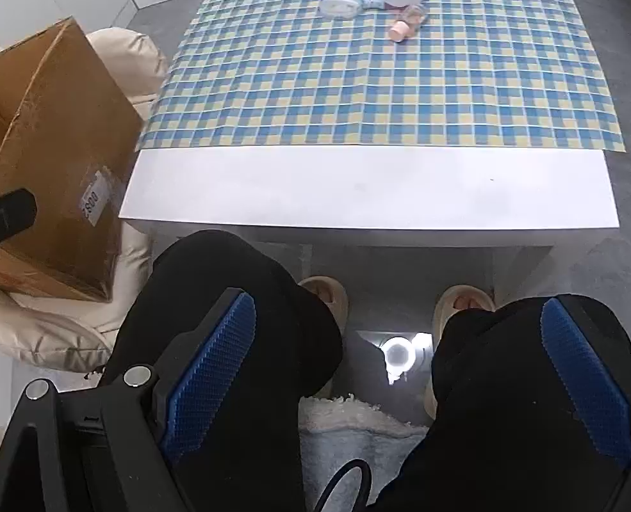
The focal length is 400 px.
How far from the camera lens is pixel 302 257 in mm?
873

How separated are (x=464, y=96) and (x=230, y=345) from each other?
37.7 centimetres

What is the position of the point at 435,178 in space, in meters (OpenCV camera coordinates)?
(0.113, -0.073, 0.356)

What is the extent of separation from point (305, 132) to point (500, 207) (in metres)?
0.215

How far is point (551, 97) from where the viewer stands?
35.0cm

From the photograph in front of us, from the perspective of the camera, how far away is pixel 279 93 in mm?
435

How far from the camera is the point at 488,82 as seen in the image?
37.3 cm

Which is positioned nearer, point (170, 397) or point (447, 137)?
point (170, 397)

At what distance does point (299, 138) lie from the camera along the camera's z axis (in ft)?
1.333

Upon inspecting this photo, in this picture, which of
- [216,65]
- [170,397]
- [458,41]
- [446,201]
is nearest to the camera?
[170,397]

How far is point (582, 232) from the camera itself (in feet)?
1.017

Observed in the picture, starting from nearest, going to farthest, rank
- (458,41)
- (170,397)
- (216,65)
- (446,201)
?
(170,397) < (446,201) < (458,41) < (216,65)

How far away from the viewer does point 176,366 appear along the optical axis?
0.085m

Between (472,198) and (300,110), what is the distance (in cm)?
21.1

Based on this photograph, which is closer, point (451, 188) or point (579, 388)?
point (579, 388)

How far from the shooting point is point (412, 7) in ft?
1.413

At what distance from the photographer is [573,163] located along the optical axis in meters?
0.323

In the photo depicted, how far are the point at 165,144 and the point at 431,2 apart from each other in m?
0.396

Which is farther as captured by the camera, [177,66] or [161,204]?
[177,66]

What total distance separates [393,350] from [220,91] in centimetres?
57.0

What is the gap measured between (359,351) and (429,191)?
1.643ft

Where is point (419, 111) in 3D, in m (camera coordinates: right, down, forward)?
(0.106, -0.151, 0.382)

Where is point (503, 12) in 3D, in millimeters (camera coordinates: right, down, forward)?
(237, -317, 402)
